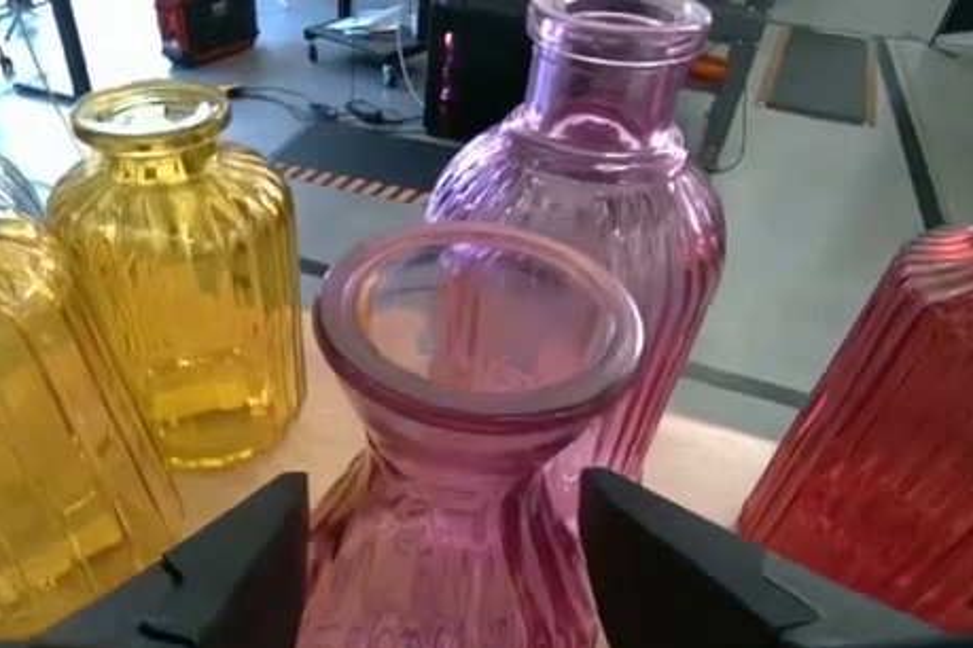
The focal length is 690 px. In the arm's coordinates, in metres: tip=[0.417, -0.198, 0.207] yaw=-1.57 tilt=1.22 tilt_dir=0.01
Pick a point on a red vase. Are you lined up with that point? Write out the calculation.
Red vase: at (931, 426)
Going straight down, the gripper lands at: (451, 499)
Error right in the image: about 0.091 m
Error up in the image: about 0.021 m
Image right, in the arm's axes = (cos(yaw), sin(yaw)) = (cos(-1.57), sin(-1.57)) = (0.001, -1.000)
Image up, in the arm's axes = (-sin(yaw), cos(yaw)) = (1.000, 0.001)
Move = error right * image right + error up * image up = 0.091 * (0.001, -1.000) + 0.021 * (1.000, 0.001) = (0.021, -0.091) m
Goal = tip + move = (0.417, -0.198) + (0.021, -0.091) = (0.438, -0.289) m
Distance to move = sqrt(0.021^2 + (-0.091)^2) = 0.093 m
Lined up (within 0.02 m)? 0.093 >= 0.02, so no
